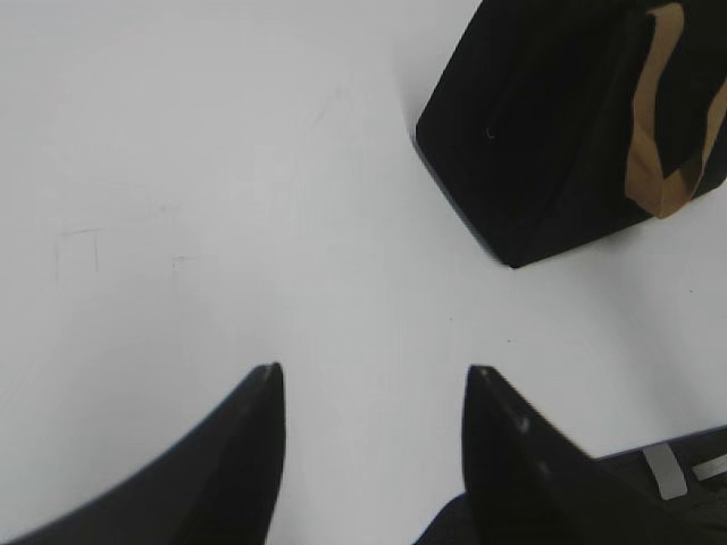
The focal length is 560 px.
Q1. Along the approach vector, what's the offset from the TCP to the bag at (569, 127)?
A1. 8.4 inches.

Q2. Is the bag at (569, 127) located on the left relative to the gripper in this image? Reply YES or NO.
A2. NO.

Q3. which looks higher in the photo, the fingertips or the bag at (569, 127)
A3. The bag at (569, 127).

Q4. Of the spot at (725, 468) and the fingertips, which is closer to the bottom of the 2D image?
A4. The spot at (725, 468).

